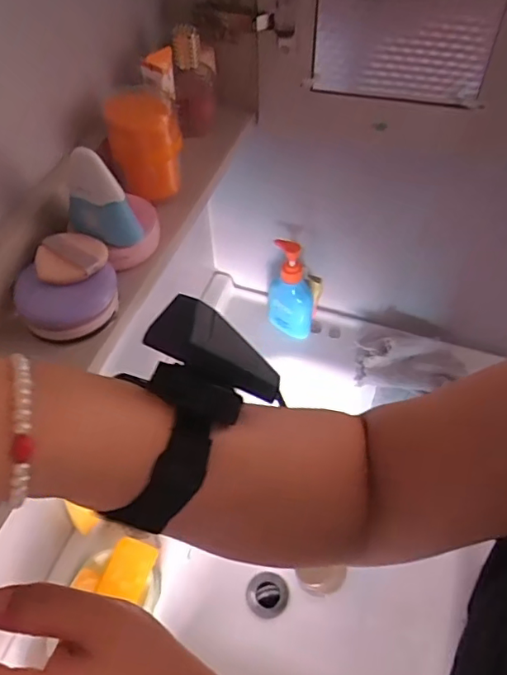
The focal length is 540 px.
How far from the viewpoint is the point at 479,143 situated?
0.567 m

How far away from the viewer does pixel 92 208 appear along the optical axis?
40.6 cm

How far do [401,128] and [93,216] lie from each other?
0.338 metres

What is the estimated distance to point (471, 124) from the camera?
0.543 meters

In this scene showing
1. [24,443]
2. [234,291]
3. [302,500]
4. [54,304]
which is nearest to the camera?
[24,443]

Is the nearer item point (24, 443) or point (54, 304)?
point (24, 443)

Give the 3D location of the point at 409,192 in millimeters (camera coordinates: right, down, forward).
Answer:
(188, -175, 653)

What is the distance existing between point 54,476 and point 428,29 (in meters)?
0.499

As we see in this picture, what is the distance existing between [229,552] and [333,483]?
2.71 inches

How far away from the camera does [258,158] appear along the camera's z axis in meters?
0.647

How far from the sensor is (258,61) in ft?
1.795

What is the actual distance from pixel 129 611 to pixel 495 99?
0.544m

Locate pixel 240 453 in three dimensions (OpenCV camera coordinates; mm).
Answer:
(-6, 57, 267)

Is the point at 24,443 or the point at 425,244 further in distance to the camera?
the point at 425,244

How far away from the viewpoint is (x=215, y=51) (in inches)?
21.43

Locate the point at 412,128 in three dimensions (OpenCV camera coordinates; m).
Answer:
(0.164, -0.217, 0.558)

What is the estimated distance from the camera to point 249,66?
0.548m

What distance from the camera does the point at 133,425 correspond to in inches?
8.95

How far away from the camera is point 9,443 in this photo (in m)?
0.197

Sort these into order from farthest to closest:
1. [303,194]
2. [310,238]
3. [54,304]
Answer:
[310,238] → [303,194] → [54,304]

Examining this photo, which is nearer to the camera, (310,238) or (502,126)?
(502,126)

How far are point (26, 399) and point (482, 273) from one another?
2.207ft

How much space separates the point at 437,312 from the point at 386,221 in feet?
0.593
